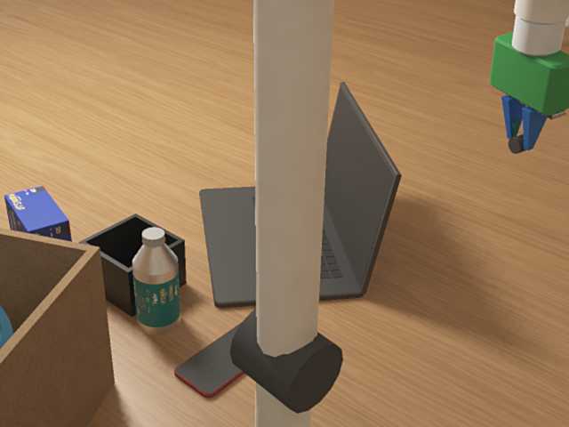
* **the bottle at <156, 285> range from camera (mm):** 1018
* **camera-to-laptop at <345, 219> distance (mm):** 1252
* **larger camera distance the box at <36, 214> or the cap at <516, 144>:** box
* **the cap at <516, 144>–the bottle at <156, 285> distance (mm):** 514
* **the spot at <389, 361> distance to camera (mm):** 1040
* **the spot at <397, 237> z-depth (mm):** 1311
